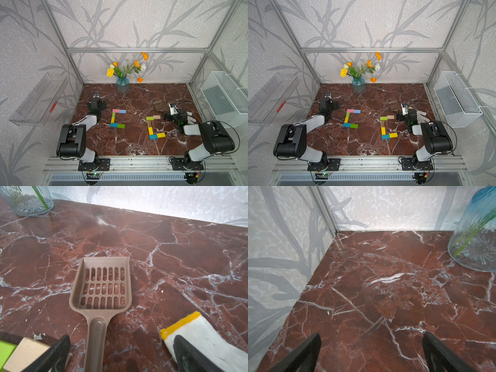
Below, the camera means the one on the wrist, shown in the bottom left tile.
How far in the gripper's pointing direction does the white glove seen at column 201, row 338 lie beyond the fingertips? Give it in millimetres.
Approx. 26mm.
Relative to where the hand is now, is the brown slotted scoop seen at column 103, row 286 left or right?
Going by the photo, left.
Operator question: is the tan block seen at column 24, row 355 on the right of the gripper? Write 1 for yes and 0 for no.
0
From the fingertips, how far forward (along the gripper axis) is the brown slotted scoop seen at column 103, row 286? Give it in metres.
Looks like 0.100m.
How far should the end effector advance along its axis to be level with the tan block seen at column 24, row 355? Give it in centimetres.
0.6cm.
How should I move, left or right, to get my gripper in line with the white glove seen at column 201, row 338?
Right for the white glove seen at column 201, row 338.
